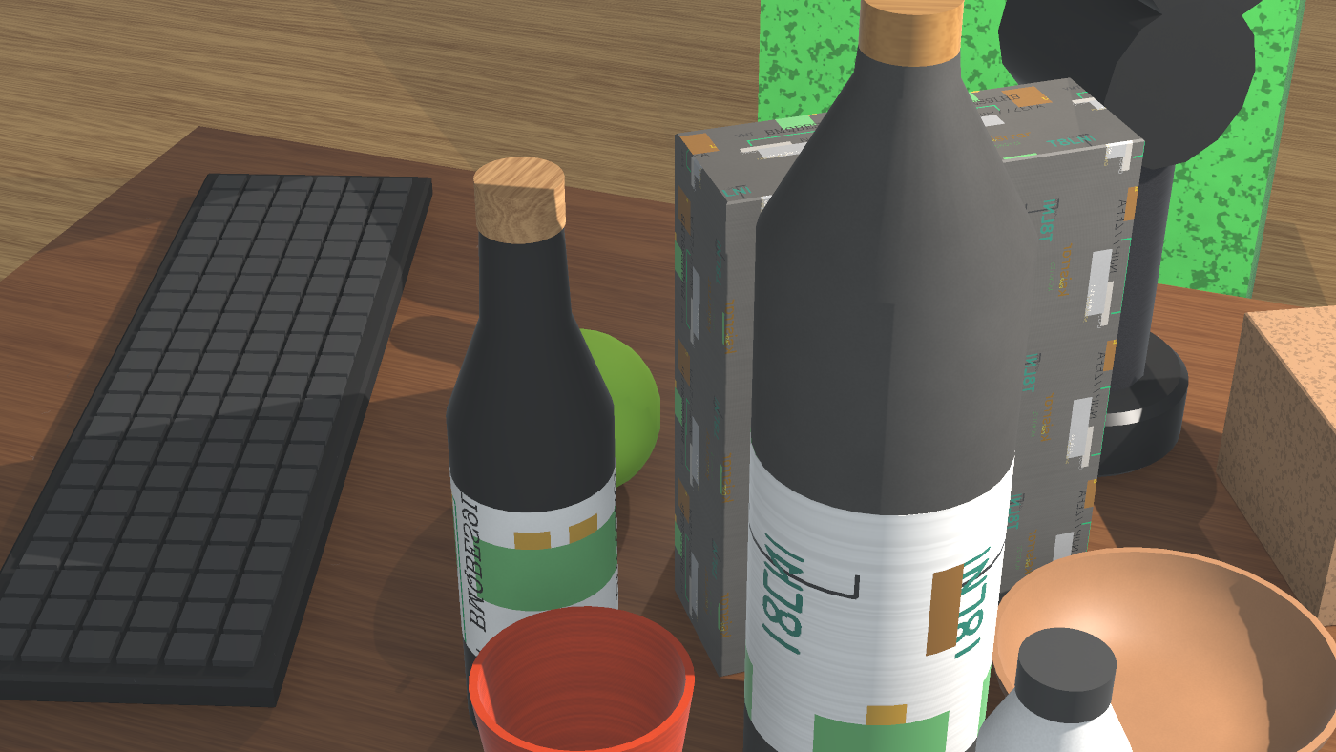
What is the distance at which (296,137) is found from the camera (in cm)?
310.4

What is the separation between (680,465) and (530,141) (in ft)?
7.693

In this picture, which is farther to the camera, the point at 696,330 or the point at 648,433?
the point at 648,433

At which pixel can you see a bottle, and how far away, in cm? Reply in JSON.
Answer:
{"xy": [529, 423], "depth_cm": 67.6}

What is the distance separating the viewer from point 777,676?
2.231 feet

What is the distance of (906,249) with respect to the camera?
57.9cm

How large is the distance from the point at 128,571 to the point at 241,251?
27.0 cm

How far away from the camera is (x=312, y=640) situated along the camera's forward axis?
810mm

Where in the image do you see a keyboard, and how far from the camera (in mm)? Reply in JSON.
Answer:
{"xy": [213, 450], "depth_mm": 894}

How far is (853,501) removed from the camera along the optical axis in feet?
2.041

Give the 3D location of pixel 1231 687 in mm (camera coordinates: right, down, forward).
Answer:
(222, 123, 777)

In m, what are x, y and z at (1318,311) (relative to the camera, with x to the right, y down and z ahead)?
(0.283, -0.028, 0.860)

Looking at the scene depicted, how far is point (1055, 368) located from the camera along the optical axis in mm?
759

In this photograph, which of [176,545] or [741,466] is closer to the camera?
[741,466]

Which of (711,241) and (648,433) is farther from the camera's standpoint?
(648,433)

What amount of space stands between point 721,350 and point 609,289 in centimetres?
34.7

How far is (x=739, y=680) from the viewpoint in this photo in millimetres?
788

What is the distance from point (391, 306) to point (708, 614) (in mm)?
303

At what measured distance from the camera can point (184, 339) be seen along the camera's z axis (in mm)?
976
